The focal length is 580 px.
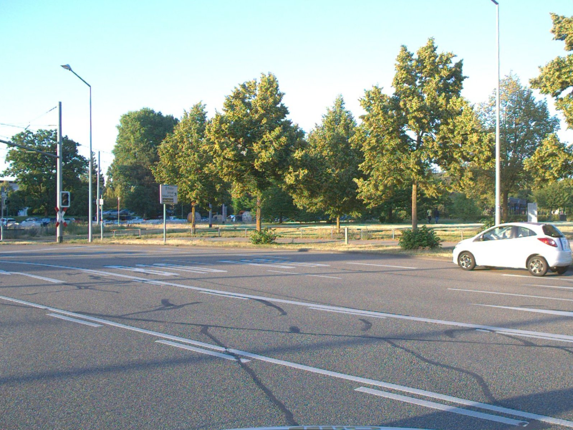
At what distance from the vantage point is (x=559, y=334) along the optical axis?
7.85 meters

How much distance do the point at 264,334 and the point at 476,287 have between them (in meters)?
7.13

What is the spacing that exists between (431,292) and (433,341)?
518 cm

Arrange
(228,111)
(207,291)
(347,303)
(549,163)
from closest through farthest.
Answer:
(347,303), (207,291), (549,163), (228,111)

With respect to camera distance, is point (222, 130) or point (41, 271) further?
point (222, 130)

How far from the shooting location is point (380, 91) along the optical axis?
25.0m

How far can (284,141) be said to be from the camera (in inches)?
1261

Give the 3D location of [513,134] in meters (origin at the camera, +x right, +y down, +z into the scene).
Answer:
(12.13, -4.12, 30.55)

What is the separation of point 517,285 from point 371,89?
50.8ft

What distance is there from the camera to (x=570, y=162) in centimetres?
2133

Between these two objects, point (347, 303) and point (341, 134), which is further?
point (341, 134)

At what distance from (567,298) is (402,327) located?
206 inches

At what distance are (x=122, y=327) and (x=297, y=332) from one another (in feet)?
8.01

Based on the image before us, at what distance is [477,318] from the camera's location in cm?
908

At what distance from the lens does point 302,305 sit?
1023cm

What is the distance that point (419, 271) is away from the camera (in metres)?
17.6

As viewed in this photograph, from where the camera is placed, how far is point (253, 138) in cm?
3297

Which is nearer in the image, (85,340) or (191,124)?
(85,340)

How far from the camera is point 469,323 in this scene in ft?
28.2

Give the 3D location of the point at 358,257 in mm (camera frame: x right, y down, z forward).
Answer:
(2978, 1655, 23831)

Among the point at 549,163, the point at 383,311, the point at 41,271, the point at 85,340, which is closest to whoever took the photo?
the point at 85,340

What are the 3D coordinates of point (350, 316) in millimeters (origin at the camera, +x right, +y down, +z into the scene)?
(996, 1513, 8988)

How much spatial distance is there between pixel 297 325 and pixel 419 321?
189cm
